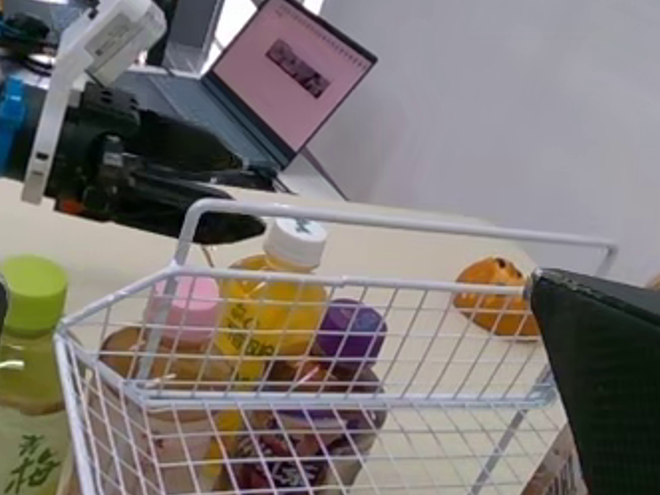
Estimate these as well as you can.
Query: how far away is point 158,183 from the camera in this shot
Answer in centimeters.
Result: 36.7 cm
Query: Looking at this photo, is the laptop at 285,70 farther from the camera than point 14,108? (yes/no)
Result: yes
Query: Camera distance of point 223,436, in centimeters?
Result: 35.8 cm
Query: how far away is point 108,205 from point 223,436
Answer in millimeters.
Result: 121 mm
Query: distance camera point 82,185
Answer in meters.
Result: 0.359 m
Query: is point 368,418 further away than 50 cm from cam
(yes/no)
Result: no
